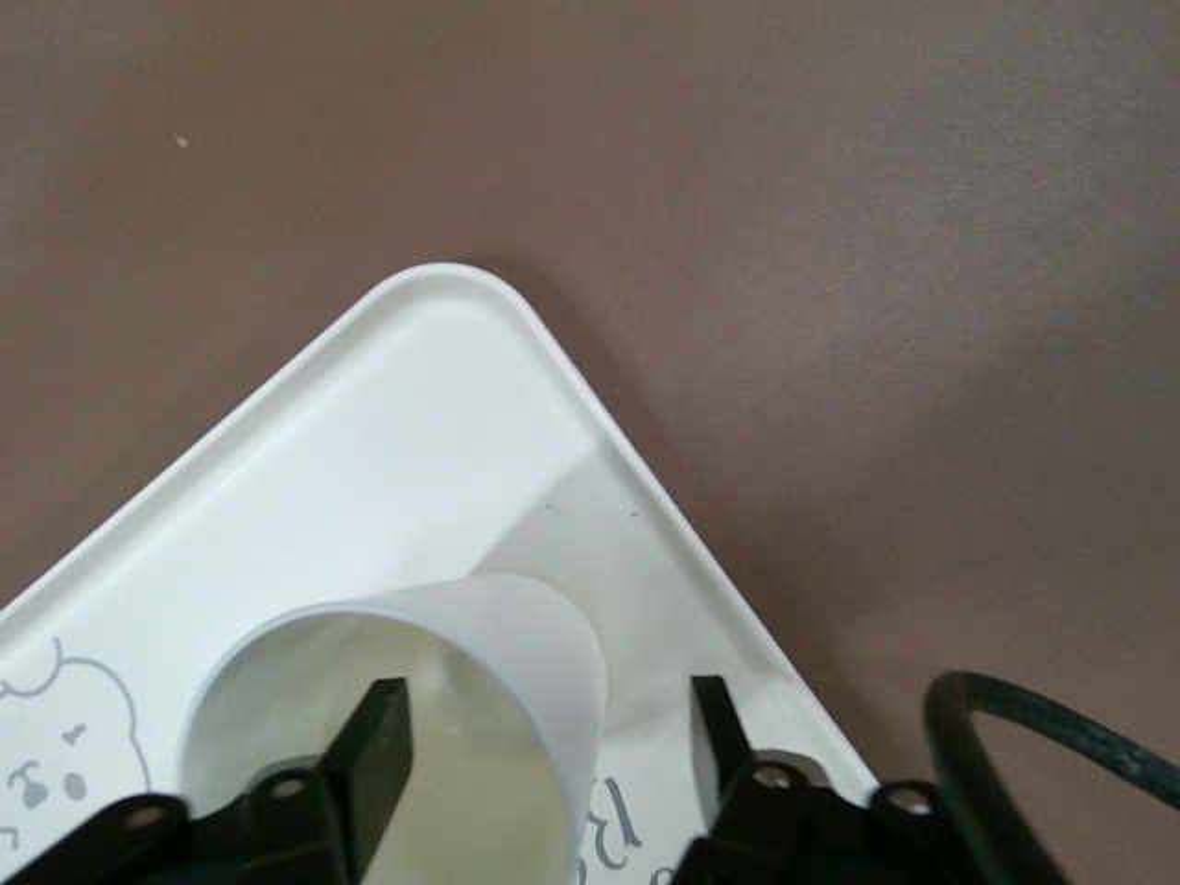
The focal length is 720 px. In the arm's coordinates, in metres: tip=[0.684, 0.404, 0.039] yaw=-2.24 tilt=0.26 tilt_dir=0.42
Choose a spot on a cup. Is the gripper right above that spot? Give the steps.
Cup: pixel (498, 655)
Spot straight below the gripper: (587, 656)
Offset right in the picture ≈ -0.001 m
Offset up in the picture ≈ 0.019 m
Picture right, in the arm's axes = (cos(yaw), sin(yaw)) = (cos(-2.24), sin(-2.24)) = (-0.620, -0.784)
Picture up, in the arm's axes = (-sin(yaw), cos(yaw)) = (0.784, -0.620)
Move = offset right * picture right + offset up * picture up = -0.001 * (-0.620, -0.784) + 0.019 * (0.784, -0.620) = (0.016, -0.011) m
Goal = tip + move = (0.684, 0.404) + (0.016, -0.011) = (0.700, 0.393) m
Distance to move = sqrt(0.016^2 + (-0.011)^2) = 0.019 m
Lined up (within 0.02 m)? 0.019 < 0.02, so yes
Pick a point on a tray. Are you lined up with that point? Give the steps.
Tray: pixel (432, 443)
Spot straight below the gripper: (587, 656)
Offset right in the picture ≈ -0.044 m
Offset up in the picture ≈ 0.061 m
Picture right, in the arm's axes = (cos(yaw), sin(yaw)) = (cos(-2.24), sin(-2.24)) = (-0.620, -0.784)
Picture up, in the arm's axes = (-sin(yaw), cos(yaw)) = (0.784, -0.620)
Move = offset right * picture right + offset up * picture up = -0.044 * (-0.620, -0.784) + 0.061 * (0.784, -0.620) = (0.075, -0.003) m
Goal = tip + move = (0.684, 0.404) + (0.075, -0.003) = (0.759, 0.401) m
Distance to move = sqrt(0.075^2 + (-0.003)^2) = 0.075 m
Lined up (within 0.02 m)? 0.075 >= 0.02, so no
